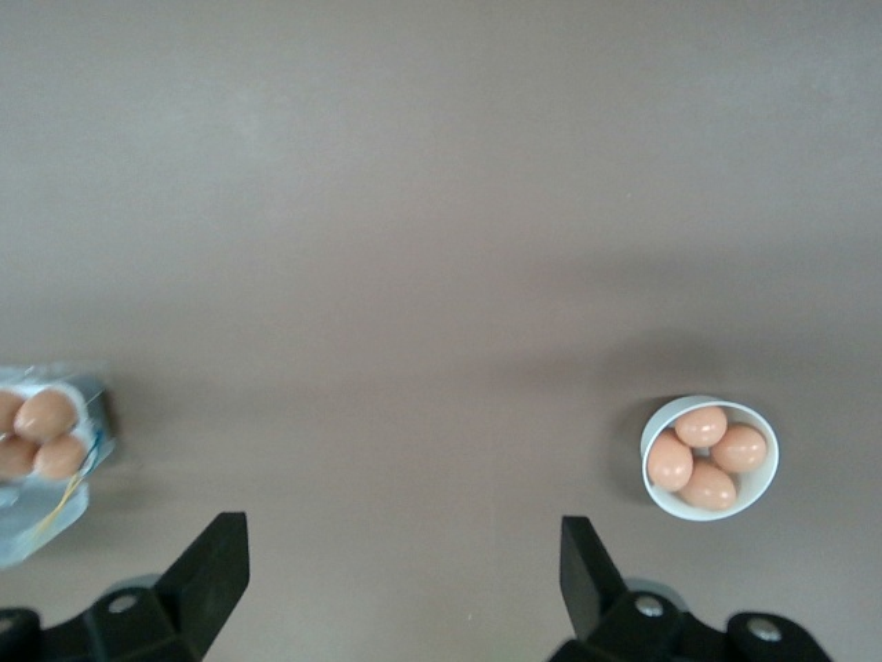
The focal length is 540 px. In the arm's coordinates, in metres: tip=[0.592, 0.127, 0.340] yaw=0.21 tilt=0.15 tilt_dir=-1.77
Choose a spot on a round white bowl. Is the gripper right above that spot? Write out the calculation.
Round white bowl: at (710, 457)
Going straight down, the gripper lands at: (450, 307)
Gap right in the picture: about 0.244 m
Gap up in the picture: about -0.141 m
Picture right, in the arm's axes = (cos(yaw), sin(yaw)) = (cos(0.21), sin(0.21)) = (0.978, 0.208)
Picture up, in the arm's axes = (-sin(yaw), cos(yaw)) = (-0.208, 0.978)
Move = gap right * picture right + gap up * picture up = 0.244 * (0.978, 0.208) + (-0.141) * (-0.208, 0.978) = (0.268, -0.087) m
Target = tip + move = (0.592, 0.127) + (0.268, -0.087) = (0.860, 0.040) m
Distance to move = sqrt(0.268^2 + (-0.087)^2) = 0.282 m
Lined up (within 0.02 m)? 0.282 >= 0.02, so no
